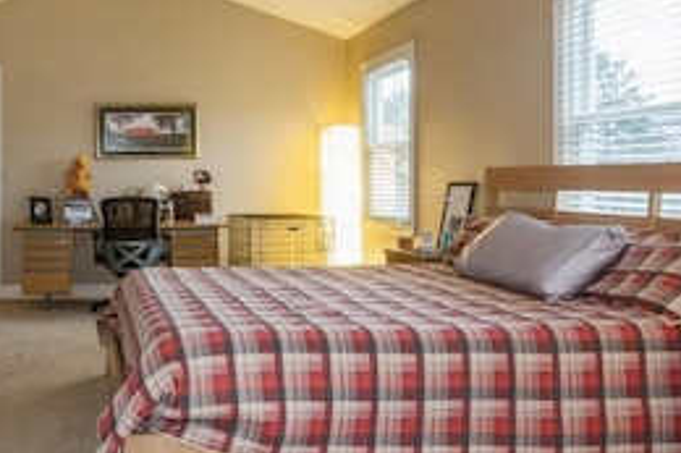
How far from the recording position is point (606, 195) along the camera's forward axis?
4.13 m

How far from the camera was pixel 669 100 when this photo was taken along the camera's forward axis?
3742mm

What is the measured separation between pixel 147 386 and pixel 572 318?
141 centimetres

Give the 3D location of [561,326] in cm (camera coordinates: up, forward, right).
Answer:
(-31, 285, 66)

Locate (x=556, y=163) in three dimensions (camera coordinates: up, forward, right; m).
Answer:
(0.32, 4.48, 1.03)

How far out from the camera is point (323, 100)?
7675 mm

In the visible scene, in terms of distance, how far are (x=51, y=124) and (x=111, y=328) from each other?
11.8 feet

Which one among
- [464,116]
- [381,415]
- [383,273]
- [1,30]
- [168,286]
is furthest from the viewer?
[1,30]

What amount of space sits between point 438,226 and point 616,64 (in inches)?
78.6

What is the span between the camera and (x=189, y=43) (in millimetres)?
7331

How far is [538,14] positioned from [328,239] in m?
3.21

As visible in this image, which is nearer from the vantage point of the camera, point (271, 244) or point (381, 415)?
point (381, 415)

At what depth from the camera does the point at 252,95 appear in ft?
24.6

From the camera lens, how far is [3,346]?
507cm

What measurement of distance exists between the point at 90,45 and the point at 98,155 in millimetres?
972

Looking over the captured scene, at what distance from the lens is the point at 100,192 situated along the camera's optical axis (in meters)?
7.15

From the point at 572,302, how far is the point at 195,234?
399 centimetres

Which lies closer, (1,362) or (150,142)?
(1,362)

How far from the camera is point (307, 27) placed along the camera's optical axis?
24.9ft

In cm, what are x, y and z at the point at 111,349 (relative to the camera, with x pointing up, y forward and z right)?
(-61, 408, -114)

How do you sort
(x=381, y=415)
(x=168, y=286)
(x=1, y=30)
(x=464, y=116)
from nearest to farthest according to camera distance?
(x=381, y=415) < (x=168, y=286) < (x=464, y=116) < (x=1, y=30)

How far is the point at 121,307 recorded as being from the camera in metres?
3.67

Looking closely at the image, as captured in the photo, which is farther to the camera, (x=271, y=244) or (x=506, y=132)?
(x=271, y=244)
